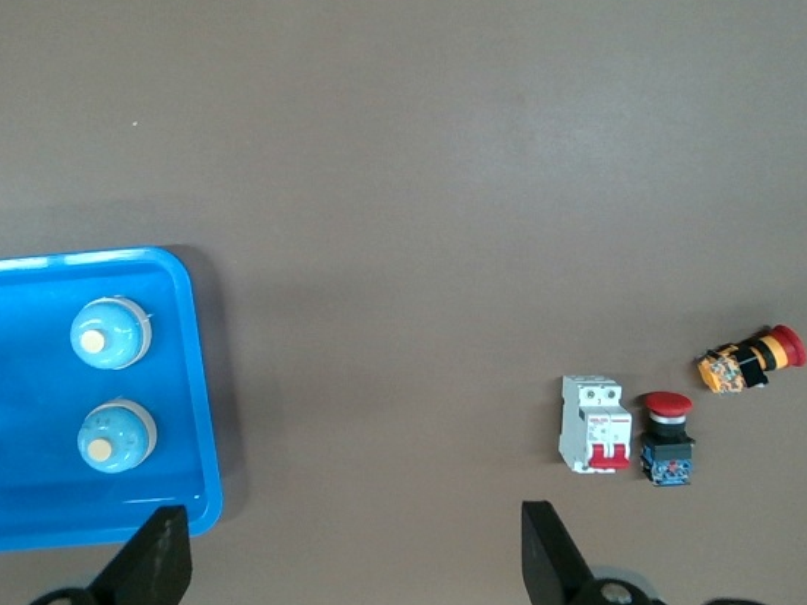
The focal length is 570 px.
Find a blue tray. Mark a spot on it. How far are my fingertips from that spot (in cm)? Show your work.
Where the fingertips would meet: pixel (355, 513), depth ≈ 16.4 cm
Blue tray: pixel (19, 491), depth ≈ 53.6 cm
Forward = object depth − fingertip depth = 53.6 − 16.4 = 37.2 cm
Right of the fingertips ≈ -34.6 cm
Down from the fingertips ≈ 11.7 cm
Distance = √(forward² + right² + down²) = √(37.2² + (-34.6)² + 11.7²) = 52.1 cm
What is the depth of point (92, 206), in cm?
49.3
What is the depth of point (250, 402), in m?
0.519
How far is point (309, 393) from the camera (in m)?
0.517
